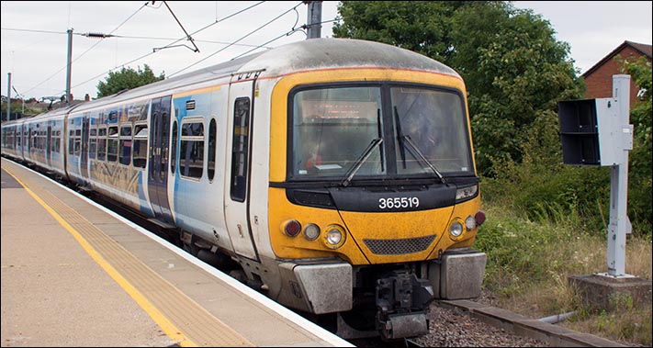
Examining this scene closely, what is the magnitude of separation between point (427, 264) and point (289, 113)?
6.95 ft

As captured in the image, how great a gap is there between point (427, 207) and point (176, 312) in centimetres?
257

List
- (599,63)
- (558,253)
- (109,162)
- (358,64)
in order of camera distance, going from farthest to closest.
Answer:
1. (599,63)
2. (109,162)
3. (558,253)
4. (358,64)

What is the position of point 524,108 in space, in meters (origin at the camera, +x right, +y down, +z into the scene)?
(5.07, -1.67, 18.05)

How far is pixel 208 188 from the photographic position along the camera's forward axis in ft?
27.6

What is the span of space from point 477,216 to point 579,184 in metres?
5.59

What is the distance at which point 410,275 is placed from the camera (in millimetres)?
6820

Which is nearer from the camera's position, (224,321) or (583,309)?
(224,321)

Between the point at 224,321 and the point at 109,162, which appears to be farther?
the point at 109,162

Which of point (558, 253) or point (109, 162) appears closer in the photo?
point (558, 253)

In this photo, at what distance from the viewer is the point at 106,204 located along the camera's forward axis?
63.2ft

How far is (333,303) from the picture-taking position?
6.49 m

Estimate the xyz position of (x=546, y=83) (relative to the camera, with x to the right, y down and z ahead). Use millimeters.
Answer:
(5559, -2303, 17875)

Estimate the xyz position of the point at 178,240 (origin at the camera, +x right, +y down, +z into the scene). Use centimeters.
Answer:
(-236, 106, 1127)

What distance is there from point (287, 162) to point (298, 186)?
0.26 meters

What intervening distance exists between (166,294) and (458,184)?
313cm

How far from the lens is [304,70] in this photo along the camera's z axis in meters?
6.83

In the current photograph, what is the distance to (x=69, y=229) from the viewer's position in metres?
10.9

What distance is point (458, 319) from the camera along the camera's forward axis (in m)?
8.12

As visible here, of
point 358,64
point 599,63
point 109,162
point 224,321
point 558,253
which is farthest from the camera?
point 599,63

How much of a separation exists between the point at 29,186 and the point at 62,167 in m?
3.34

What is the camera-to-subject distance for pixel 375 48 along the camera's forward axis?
7.45 meters

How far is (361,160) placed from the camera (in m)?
6.80
